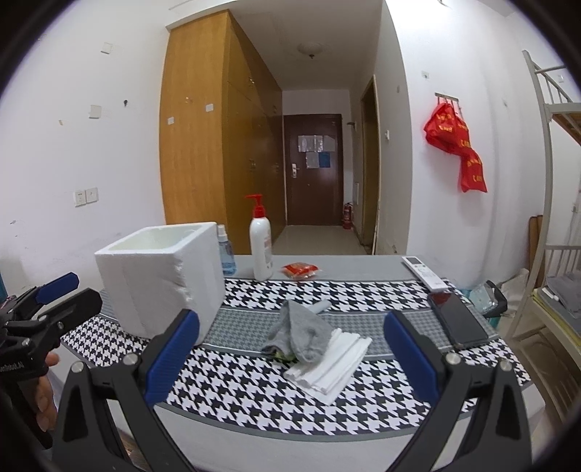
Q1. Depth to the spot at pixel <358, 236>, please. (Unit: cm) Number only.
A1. 323.2

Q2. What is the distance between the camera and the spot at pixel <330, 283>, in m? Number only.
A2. 0.499

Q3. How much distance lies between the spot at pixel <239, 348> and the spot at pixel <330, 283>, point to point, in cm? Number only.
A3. 26.4

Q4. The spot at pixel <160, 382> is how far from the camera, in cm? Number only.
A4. 6.2

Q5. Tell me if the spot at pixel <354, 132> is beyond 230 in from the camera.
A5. no

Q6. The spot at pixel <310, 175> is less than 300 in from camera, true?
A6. yes

